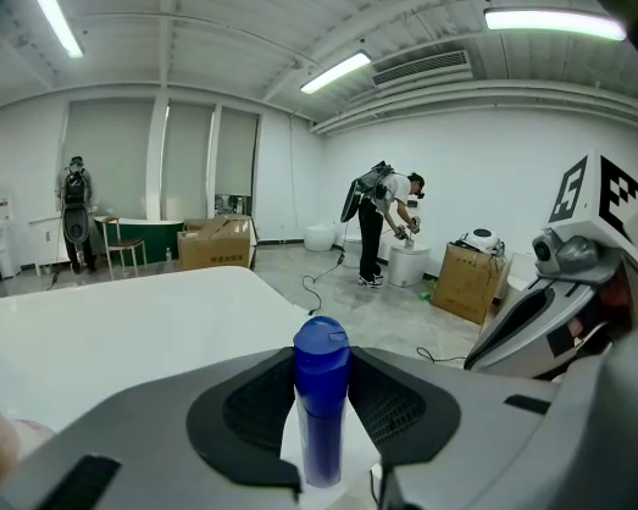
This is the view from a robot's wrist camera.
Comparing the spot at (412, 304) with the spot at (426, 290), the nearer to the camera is the spot at (412, 304).
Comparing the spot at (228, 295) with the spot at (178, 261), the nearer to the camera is the spot at (228, 295).
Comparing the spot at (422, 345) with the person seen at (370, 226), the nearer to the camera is the spot at (422, 345).
